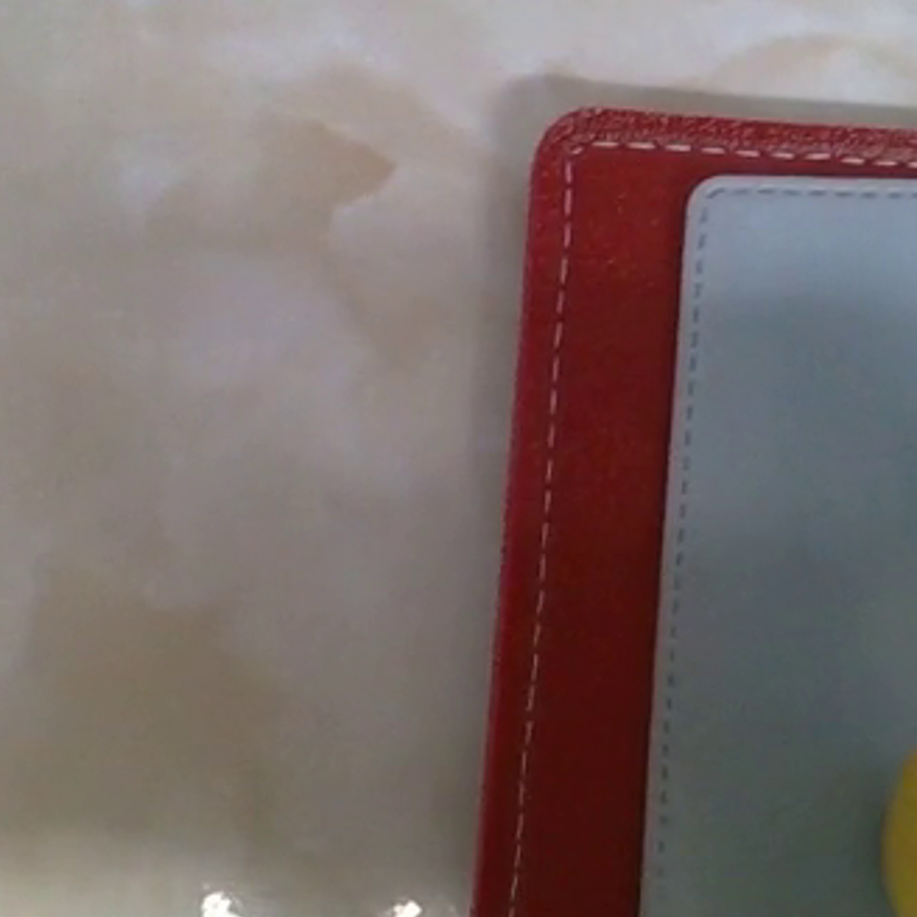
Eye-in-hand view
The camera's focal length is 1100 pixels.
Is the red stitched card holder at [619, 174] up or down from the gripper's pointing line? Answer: up
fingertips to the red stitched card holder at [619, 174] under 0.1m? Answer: yes
